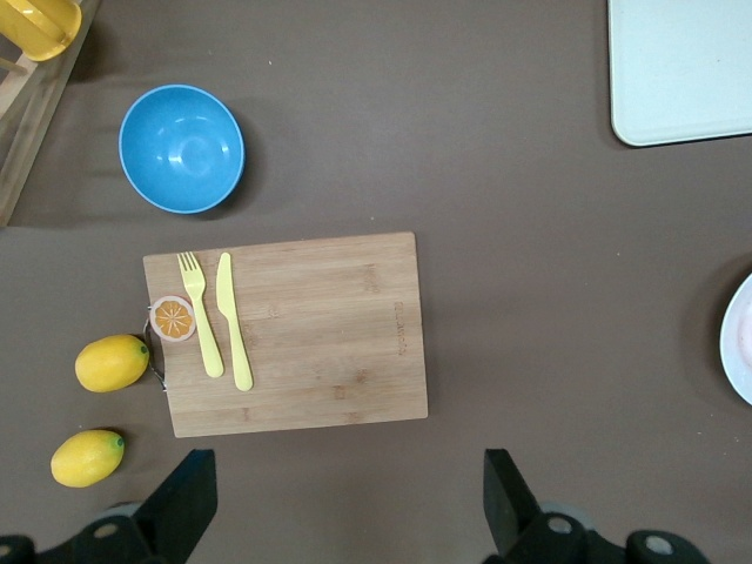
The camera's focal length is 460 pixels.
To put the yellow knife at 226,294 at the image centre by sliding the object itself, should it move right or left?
right

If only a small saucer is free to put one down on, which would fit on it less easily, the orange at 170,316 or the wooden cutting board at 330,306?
the wooden cutting board

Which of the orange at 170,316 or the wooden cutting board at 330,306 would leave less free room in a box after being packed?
the wooden cutting board

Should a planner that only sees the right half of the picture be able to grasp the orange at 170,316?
no

